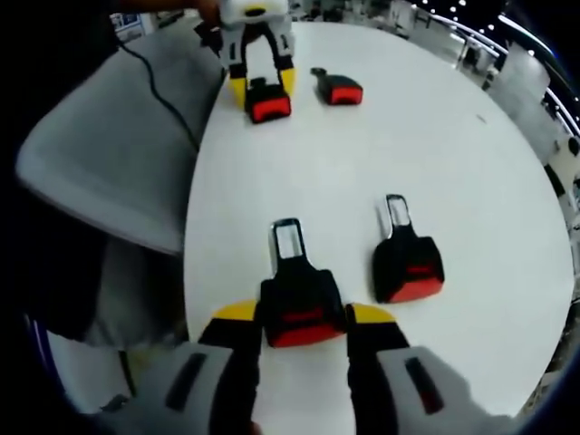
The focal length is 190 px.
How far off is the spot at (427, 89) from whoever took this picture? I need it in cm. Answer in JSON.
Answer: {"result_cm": 28.8}
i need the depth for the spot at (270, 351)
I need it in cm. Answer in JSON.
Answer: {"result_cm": 11.6}
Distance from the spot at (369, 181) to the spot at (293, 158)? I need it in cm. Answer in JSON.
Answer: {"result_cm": 7.8}
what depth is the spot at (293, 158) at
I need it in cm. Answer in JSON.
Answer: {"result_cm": 18.4}
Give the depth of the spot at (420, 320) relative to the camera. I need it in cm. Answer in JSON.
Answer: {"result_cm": 11.8}
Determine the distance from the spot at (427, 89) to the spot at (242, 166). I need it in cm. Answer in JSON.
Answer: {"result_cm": 45.8}
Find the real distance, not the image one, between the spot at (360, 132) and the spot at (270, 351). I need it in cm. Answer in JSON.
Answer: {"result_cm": 23.6}
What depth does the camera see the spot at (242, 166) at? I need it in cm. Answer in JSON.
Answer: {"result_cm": 18.2}
